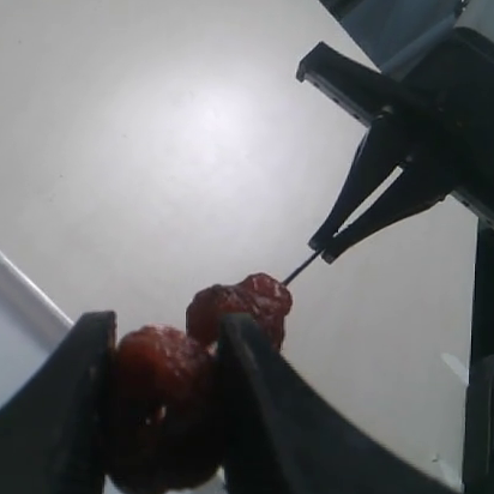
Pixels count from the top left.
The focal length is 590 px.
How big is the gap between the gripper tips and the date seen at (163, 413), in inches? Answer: roughly 0.6 inches
